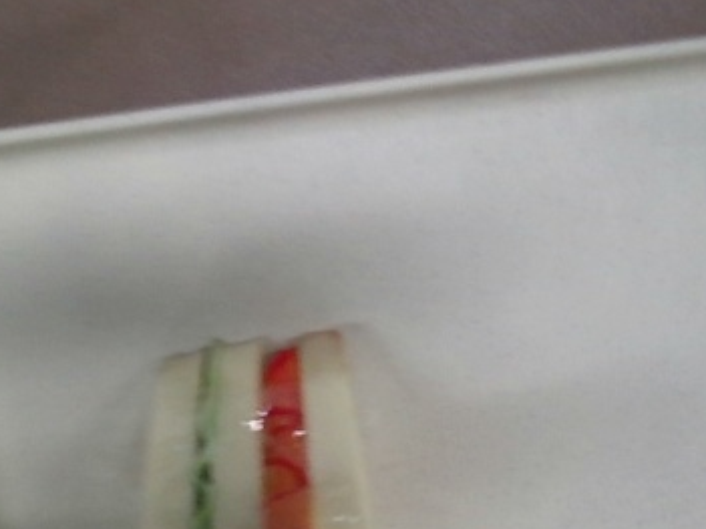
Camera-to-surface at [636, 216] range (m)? 0.203 metres
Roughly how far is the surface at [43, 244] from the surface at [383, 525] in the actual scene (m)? 0.117 metres
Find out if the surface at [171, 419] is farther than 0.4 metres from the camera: no
